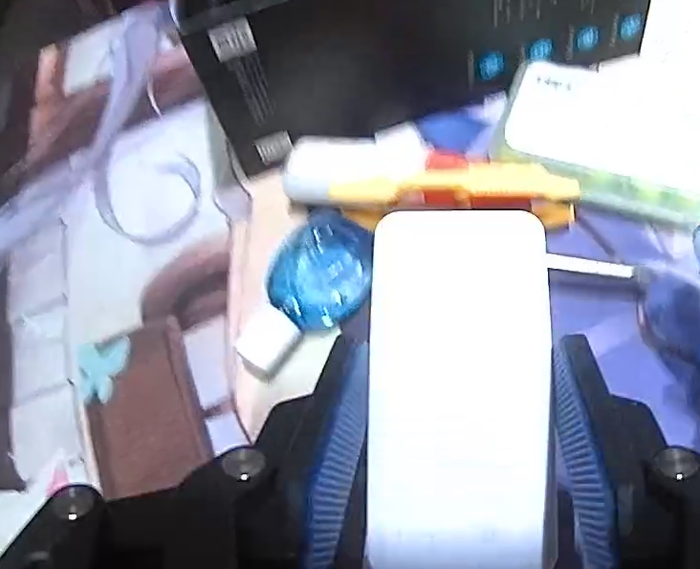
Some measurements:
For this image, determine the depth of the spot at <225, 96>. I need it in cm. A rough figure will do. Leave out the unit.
18
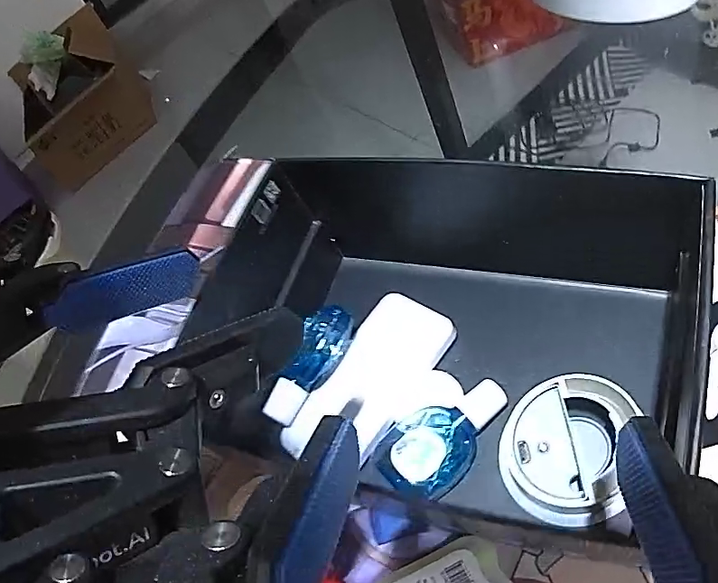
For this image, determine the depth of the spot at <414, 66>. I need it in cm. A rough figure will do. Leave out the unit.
38
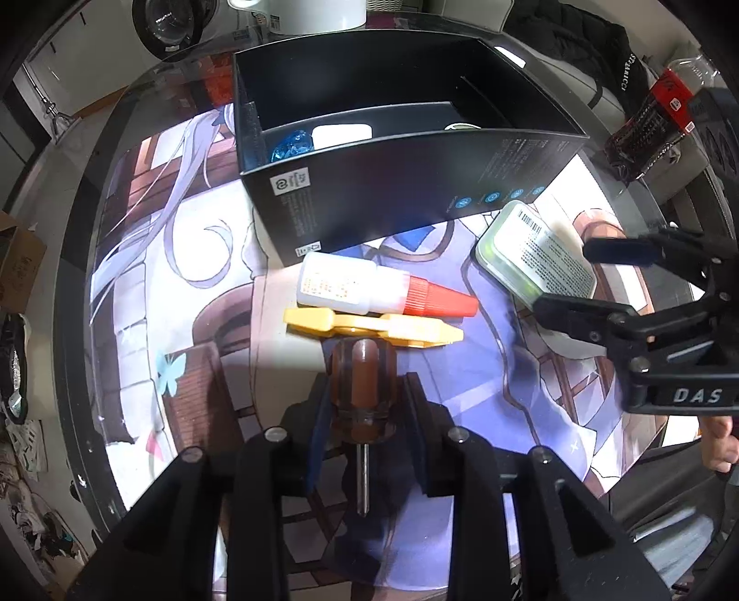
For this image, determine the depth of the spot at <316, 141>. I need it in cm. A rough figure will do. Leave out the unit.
16
